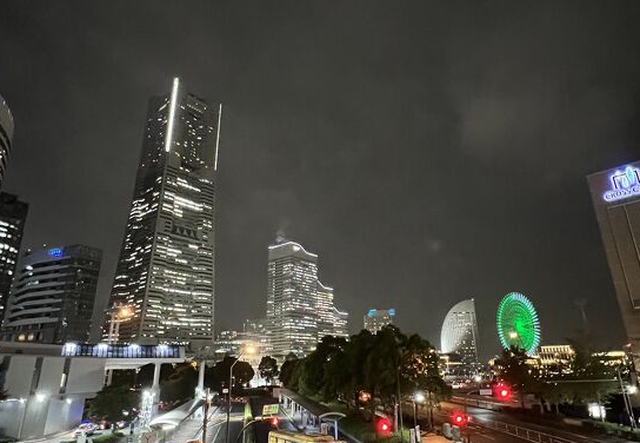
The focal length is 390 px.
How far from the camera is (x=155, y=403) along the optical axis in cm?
8037

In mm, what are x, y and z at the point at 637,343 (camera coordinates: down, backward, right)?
(17886, -56403, 46551)

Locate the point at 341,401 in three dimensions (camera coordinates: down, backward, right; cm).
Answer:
(3331, -7278, 415)

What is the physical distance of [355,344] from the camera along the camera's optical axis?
47688 millimetres

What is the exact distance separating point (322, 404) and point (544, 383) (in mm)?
38963

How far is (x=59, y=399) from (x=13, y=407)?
5183 millimetres

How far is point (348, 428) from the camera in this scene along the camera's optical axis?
150ft

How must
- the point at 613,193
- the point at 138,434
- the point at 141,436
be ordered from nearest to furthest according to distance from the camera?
1. the point at 141,436
2. the point at 138,434
3. the point at 613,193

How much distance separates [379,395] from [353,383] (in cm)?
331

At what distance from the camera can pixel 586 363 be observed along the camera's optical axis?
52.7 metres

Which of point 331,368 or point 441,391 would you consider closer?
point 441,391

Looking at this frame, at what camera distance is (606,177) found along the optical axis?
6437 cm

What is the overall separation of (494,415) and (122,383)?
60.2 metres

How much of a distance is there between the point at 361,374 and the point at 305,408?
83.1 feet

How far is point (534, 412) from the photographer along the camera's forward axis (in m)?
58.9

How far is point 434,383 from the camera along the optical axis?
44745mm

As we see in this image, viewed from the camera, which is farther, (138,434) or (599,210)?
(599,210)

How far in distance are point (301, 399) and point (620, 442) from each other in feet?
180

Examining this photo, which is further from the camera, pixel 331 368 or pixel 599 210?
pixel 599 210

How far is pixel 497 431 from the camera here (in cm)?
4565

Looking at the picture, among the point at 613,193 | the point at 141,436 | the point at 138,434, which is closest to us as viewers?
the point at 141,436

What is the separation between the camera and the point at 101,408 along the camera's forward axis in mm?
56741

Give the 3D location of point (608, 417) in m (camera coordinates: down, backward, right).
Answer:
(26.44, -51.88, 39.00)
